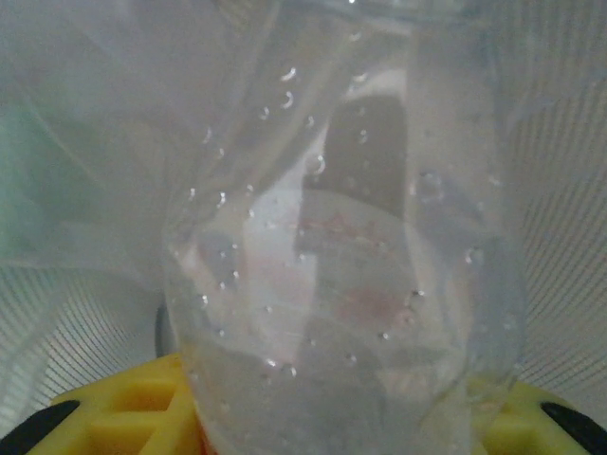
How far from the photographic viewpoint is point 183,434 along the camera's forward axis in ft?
0.181

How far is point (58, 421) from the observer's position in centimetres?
6.3

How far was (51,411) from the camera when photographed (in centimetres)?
6.6

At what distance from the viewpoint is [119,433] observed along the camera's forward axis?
6.0 centimetres

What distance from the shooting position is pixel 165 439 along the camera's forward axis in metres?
0.054

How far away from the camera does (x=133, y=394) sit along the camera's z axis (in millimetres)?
74

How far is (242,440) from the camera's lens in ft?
0.196

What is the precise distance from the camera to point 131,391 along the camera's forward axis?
2.92 inches
